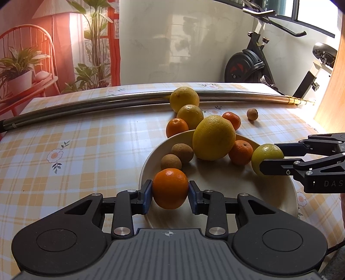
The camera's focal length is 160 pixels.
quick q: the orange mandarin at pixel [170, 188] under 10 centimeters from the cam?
No.
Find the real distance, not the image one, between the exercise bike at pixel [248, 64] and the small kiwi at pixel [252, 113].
My estimate is 1040 millimeters.
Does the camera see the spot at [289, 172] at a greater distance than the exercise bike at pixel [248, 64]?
No.
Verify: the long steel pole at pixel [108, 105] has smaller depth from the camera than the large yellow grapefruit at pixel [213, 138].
No.
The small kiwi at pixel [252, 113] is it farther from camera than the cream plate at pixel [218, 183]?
Yes.
